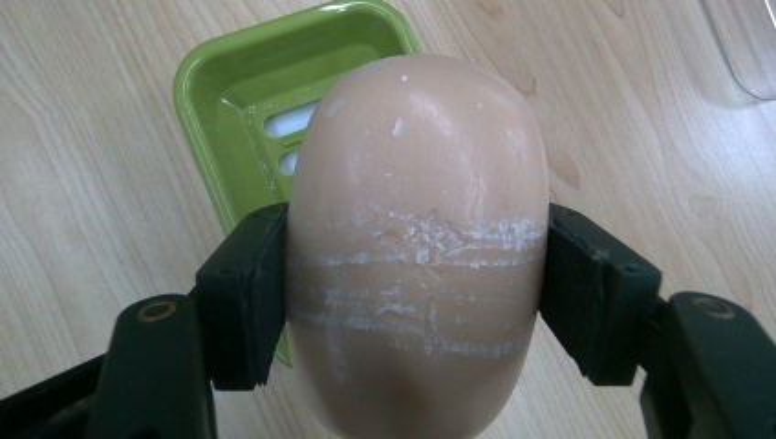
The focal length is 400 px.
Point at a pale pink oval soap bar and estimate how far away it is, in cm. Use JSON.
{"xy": [416, 247], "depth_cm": 7.7}
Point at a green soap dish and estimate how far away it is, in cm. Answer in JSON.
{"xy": [255, 77], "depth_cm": 16.5}
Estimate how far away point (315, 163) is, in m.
0.08
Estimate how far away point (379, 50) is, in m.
0.17
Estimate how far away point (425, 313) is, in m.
0.08
